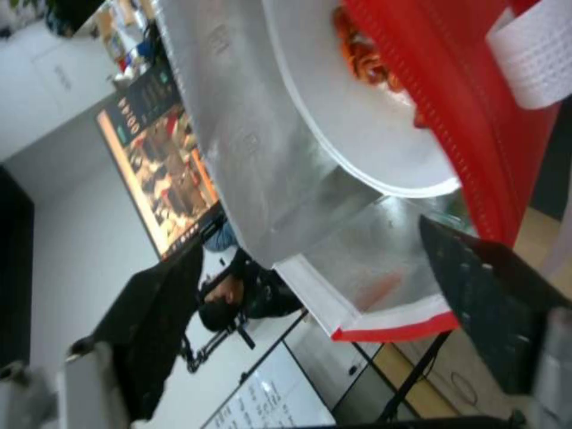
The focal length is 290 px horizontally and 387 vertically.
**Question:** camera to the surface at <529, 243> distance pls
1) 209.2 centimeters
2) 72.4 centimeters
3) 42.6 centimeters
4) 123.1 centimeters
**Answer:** 3

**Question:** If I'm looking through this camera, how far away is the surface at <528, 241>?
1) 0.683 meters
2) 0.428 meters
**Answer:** 2

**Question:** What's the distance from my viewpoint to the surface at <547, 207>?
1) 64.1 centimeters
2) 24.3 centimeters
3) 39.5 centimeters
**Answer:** 3

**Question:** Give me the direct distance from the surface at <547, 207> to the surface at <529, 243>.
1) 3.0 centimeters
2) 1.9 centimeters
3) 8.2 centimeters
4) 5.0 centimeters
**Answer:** 4

